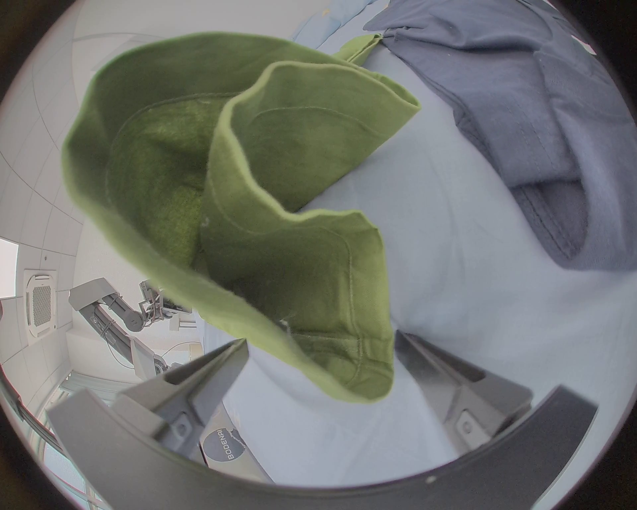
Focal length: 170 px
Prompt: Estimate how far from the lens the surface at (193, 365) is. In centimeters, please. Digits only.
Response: 5.4

